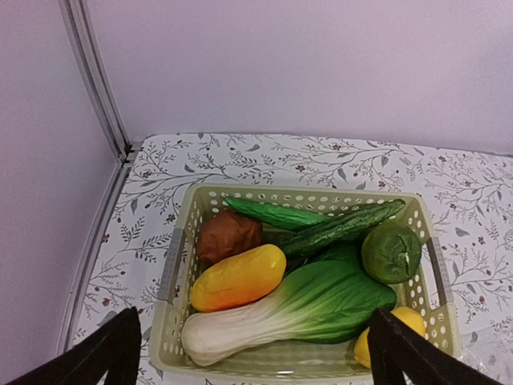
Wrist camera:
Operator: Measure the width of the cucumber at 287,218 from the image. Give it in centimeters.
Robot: 2.4cm
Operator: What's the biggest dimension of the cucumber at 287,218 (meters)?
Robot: 0.102m
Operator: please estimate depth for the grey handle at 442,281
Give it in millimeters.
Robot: 229mm
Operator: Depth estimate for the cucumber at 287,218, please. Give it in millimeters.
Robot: 318mm
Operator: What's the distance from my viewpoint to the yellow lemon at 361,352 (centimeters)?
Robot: 22.9cm
